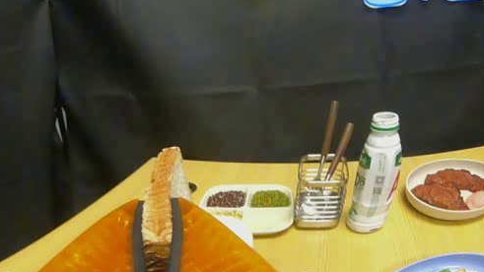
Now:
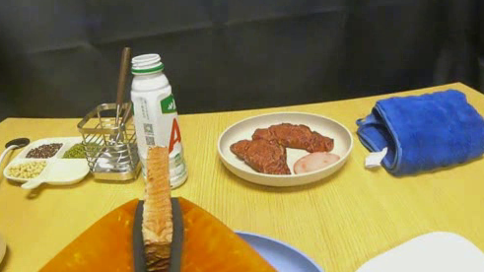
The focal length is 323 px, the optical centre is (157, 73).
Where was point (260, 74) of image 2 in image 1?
[416, 123]
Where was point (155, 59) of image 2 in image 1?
[394, 120]
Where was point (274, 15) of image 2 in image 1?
[431, 66]
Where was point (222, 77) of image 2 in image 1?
hidden
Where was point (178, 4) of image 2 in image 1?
[351, 52]
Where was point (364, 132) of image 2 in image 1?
out of view
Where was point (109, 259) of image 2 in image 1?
on the gripper
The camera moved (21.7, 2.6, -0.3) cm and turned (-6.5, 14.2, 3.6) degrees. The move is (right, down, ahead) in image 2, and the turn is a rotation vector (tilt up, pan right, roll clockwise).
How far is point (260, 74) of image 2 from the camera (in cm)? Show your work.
Match in image 1: (416, 123)
Lens distortion: too large to triangulate
Depth: about 72.0 cm
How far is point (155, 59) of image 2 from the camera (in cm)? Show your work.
Match in image 1: (394, 120)
Lens distortion: too large to triangulate
Depth: about 40.2 cm
